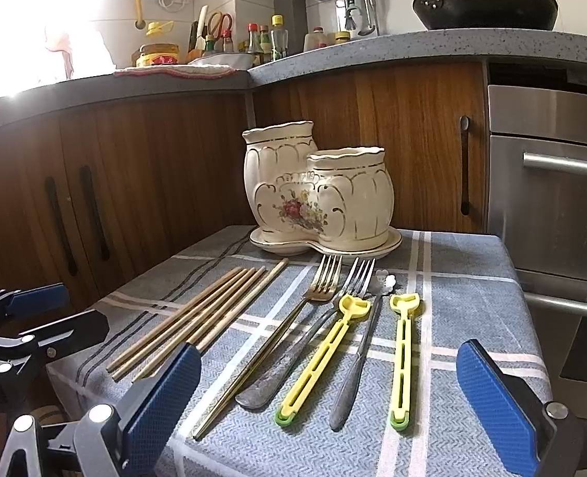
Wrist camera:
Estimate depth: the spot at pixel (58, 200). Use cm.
Approx. 37.8 centimetres.

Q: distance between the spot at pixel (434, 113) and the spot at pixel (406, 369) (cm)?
Approx. 40.6 centimetres.

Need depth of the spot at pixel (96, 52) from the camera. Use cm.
Approx. 67.3 centimetres.

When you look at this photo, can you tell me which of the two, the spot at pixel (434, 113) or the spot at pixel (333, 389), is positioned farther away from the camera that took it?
The spot at pixel (434, 113).

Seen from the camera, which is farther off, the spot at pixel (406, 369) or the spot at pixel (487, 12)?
The spot at pixel (487, 12).

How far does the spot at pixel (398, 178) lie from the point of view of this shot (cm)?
Approx. 50.8 centimetres.

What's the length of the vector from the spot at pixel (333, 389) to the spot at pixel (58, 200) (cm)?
Approx. 45.3 centimetres.

